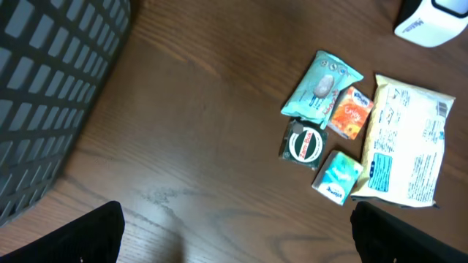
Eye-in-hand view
Check: the small orange packet lies to the left of the end effector?

nope

How far in the gripper's pointing direction does the small orange packet lie beyond the fingertips? In inches, please.

11.4 inches

